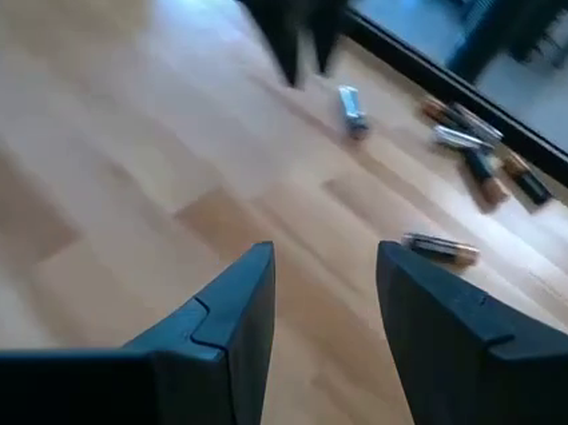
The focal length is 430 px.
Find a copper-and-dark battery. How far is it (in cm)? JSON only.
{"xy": [441, 250], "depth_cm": 28.1}
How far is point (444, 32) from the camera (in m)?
2.549
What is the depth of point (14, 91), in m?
0.282
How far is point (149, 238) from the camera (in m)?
0.241
